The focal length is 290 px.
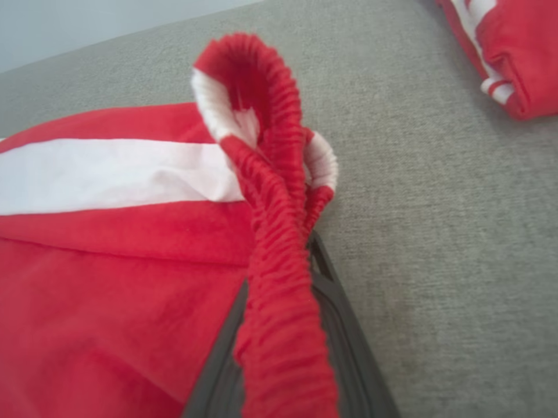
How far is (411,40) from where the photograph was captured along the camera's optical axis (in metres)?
0.14

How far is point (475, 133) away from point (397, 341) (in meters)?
0.09

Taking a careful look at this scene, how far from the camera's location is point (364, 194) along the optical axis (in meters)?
0.10

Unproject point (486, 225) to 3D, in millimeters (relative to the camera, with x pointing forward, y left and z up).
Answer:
(89, -68, -6)

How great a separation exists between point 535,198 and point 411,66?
82 mm

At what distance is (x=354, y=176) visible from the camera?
4.19 inches

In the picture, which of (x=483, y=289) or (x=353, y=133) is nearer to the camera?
(x=483, y=289)

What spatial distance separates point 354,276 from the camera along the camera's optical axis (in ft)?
0.30

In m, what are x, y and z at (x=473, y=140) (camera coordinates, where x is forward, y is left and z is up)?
(0.105, -0.075, 0.027)

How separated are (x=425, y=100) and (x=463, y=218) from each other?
0.06 m

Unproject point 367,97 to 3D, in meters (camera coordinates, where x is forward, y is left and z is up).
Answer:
(0.128, -0.040, 0.051)

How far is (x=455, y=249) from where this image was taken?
0.09 metres

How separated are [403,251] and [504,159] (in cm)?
5.4

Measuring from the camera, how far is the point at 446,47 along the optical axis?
134 millimetres

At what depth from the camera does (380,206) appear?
9.8 cm

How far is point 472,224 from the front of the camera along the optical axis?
0.09 meters

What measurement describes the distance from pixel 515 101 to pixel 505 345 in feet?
0.27

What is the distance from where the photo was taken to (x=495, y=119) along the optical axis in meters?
0.11

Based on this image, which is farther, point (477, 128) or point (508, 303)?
point (477, 128)
